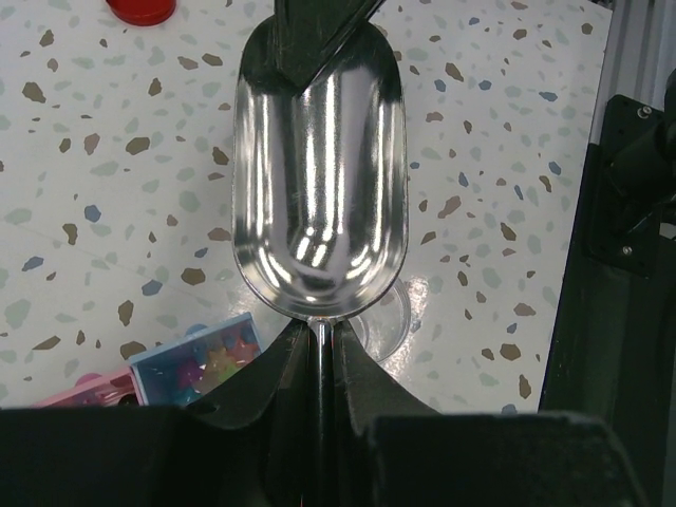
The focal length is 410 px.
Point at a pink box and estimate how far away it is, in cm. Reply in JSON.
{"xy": [107, 386], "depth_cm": 24.6}
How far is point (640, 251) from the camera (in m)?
0.395
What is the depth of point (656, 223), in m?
0.407
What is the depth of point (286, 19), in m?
0.145
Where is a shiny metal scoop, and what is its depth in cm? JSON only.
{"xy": [320, 206], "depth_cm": 14.3}
